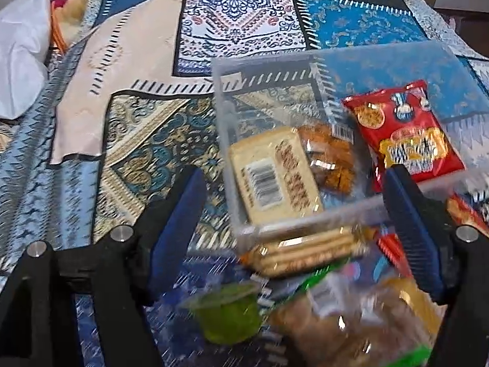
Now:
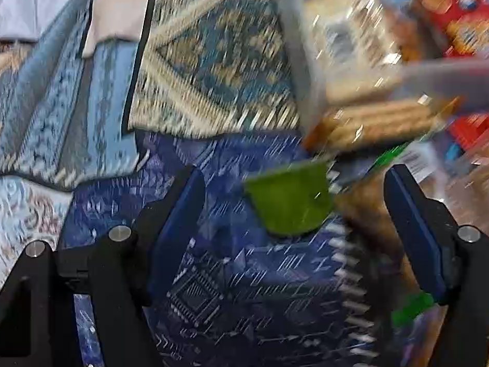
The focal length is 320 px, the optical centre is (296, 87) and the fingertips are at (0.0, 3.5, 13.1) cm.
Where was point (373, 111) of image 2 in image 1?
[295, 246]
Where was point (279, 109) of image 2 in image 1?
[221, 231]
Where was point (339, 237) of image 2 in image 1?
[272, 342]
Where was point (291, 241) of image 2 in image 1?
[231, 346]
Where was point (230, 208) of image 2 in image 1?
[183, 317]
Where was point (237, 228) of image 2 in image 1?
[188, 334]
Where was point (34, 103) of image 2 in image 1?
[14, 209]
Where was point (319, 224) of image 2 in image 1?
[252, 336]
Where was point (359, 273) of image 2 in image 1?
out of view
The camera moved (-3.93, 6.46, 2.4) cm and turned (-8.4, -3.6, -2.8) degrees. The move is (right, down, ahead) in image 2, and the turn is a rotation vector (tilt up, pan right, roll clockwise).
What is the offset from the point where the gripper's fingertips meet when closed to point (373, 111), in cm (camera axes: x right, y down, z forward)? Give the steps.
Same point in image 1: (295, 246)
Lens distortion: too large to triangulate
Depth ≈ 19.2 cm
Right of the camera = (x − centre x) × depth / focal length = (373 − 296) × 19.2 / 320 = 4.6 cm
Down from the camera = (y − centre y) × depth / focal length = (111 − 87) × 19.2 / 320 = 1.4 cm
Offset = (right, down, depth) − fingertips = (4.6, 1.4, 19.2) − (0.0, 3.5, 13.1) = (4.6, -2.1, 6.1) cm
Would closing now pinch that exact spot? no
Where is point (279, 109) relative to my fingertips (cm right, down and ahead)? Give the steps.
Same point in image 1: (221, 231)
Lens distortion: too large to triangulate
Depth ≈ 23.8 cm
Right of the camera = (x − centre x) × depth / focal length = (279 − 296) × 23.8 / 320 = -1.3 cm
Down from the camera = (y − centre y) × depth / focal length = (109 − 87) × 23.8 / 320 = 1.6 cm
Offset = (right, down, depth) − fingertips = (-1.3, 1.6, 23.8) − (0.0, 3.5, 13.1) = (-1.3, -1.9, 10.7) cm
Would closing now pinch that exact spot? no
